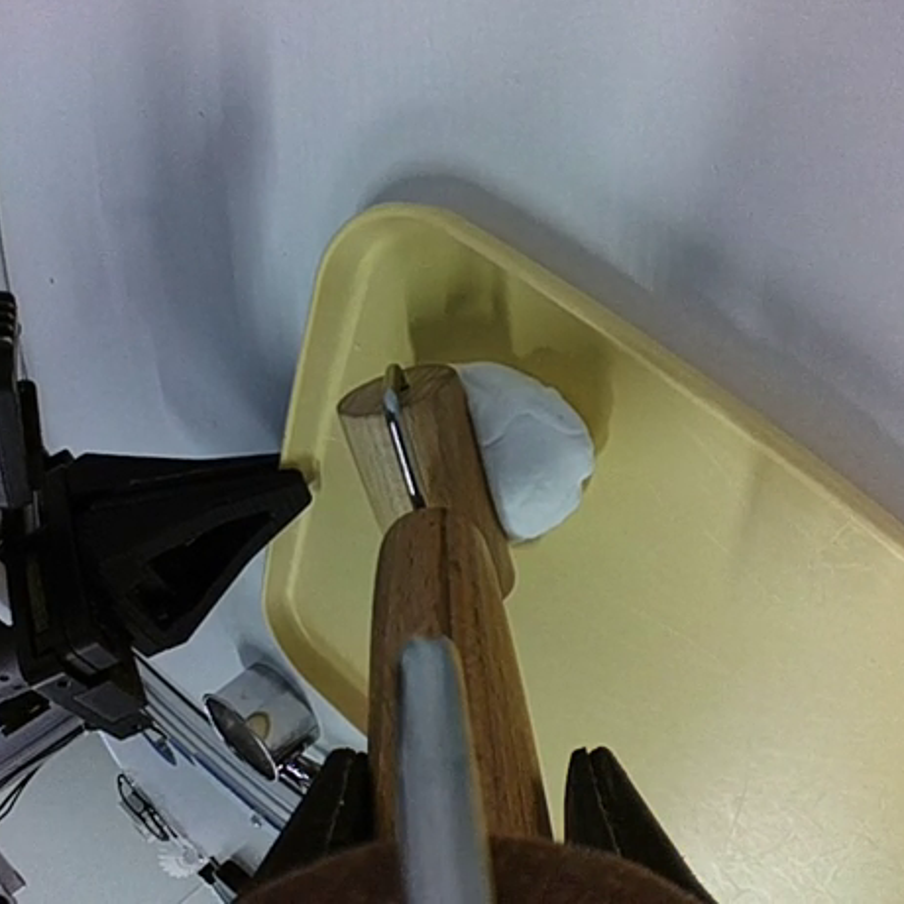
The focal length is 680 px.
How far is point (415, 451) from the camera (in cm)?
14.1
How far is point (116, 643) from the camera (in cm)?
17.7
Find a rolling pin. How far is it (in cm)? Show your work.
Position in the image: (437, 470)
Opposite edges: (372, 503), (483, 471)
Size in pixels = √((483 - 372)² + (503 - 471)²) = 116 px
Actual size ≈ 2.6 cm
Depth = focal length · actual size / size in pixels = 680 · 2.6 / 116 = 15.2 cm
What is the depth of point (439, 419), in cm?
14.3
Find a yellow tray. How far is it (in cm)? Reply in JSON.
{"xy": [840, 728], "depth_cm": 14.8}
